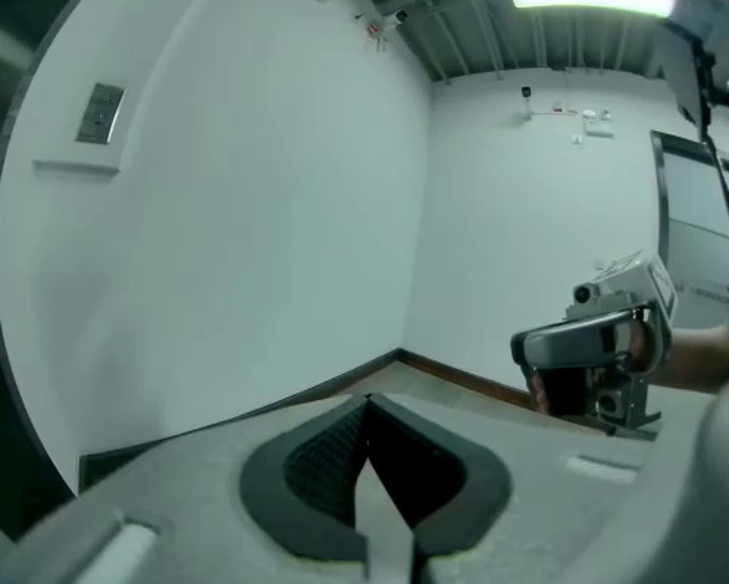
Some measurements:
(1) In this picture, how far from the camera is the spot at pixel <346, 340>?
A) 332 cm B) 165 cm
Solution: B
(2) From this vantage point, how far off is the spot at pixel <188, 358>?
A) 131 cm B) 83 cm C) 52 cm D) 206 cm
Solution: B
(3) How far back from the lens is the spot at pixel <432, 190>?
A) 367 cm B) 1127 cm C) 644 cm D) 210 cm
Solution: D
